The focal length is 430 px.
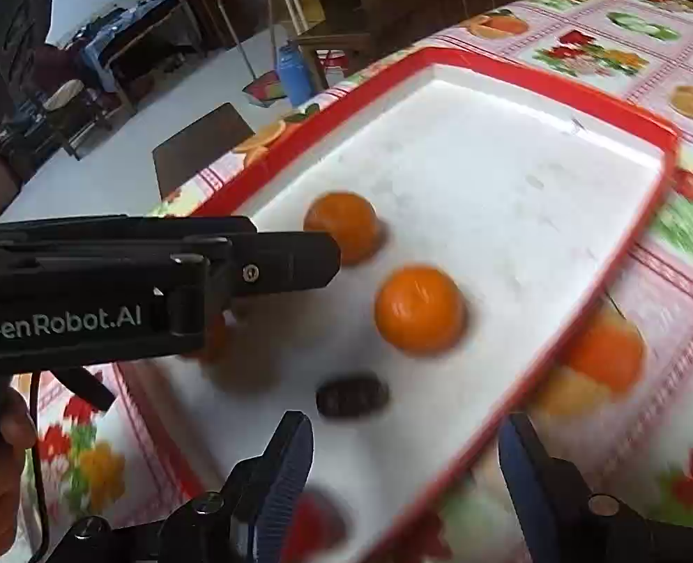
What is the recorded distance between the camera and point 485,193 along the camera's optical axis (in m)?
0.22

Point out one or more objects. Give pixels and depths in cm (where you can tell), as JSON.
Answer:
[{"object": "date", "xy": [352, 395], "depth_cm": 16.1}, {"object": "tray", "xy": [626, 236]}]

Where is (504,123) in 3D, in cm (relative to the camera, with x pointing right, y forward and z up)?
(10.1, 25.6, 10.6)

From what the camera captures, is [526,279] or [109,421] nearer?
[526,279]

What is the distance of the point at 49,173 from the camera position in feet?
9.87

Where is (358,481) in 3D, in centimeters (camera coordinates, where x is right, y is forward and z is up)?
(0.3, 15.5, -7.8)

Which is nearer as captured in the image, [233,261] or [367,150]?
[233,261]

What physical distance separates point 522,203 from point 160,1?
12.246 feet

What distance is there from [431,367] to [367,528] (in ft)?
0.23

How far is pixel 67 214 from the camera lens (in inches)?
90.08

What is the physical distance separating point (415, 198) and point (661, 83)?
0.784 feet

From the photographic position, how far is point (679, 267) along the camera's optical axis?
161 mm

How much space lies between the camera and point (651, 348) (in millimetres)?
146

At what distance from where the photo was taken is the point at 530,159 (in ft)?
0.75

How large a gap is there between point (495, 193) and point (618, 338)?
4.10 inches

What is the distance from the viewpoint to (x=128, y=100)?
296.1 centimetres

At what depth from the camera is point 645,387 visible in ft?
0.45

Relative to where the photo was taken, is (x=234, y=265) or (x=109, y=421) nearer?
(x=234, y=265)
